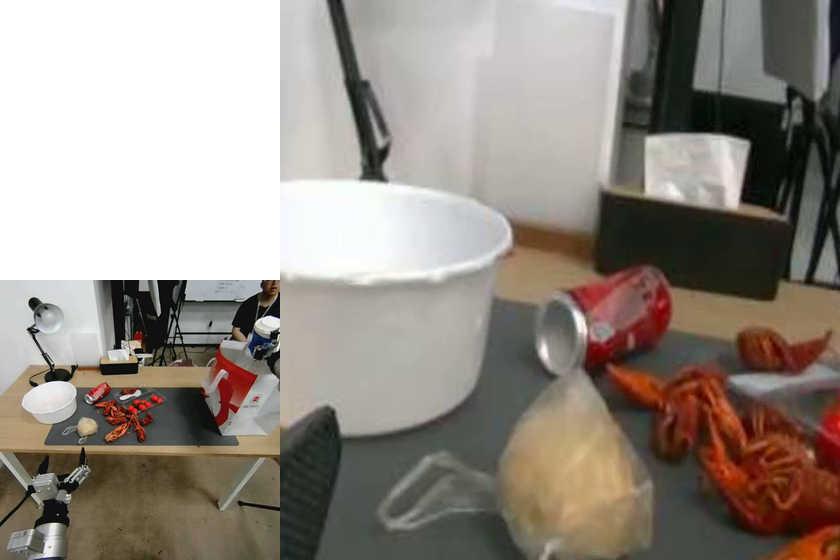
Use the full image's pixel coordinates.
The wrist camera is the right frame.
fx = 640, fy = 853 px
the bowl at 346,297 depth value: 37.5 centimetres
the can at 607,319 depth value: 54.2 centimetres
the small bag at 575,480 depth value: 32.0 centimetres
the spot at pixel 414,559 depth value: 33.3 centimetres
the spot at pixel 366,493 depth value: 37.4 centimetres
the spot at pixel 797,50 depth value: 142.4 centimetres
